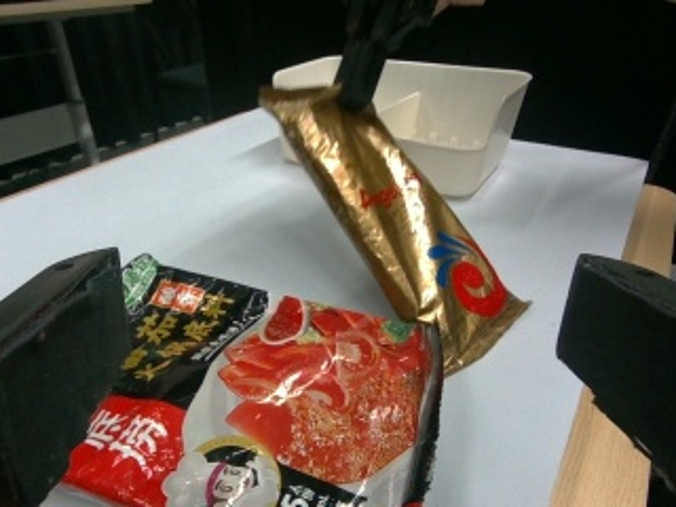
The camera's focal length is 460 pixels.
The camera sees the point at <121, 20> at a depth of 215.8 cm.
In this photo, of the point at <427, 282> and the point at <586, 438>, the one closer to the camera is the point at <586, 438>.
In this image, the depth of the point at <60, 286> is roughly 7.0 cm.
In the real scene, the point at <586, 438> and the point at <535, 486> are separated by 4.1 cm, point to point.
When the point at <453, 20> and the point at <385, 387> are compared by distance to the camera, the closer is the point at <385, 387>.
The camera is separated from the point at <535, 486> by 20.3 cm.
